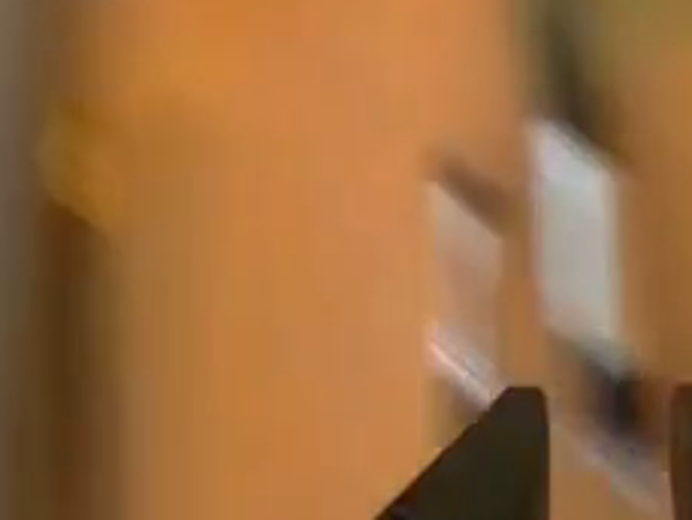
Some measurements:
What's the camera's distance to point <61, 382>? 26.0 centimetres.
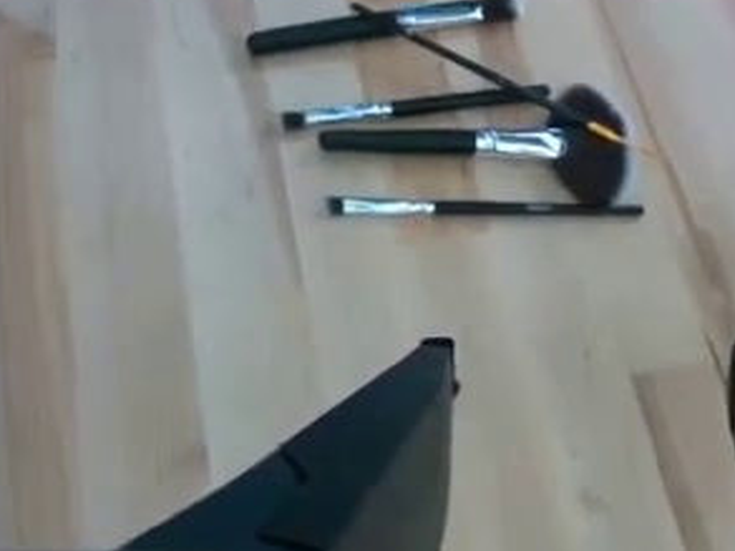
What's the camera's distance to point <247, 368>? 34.7 centimetres.
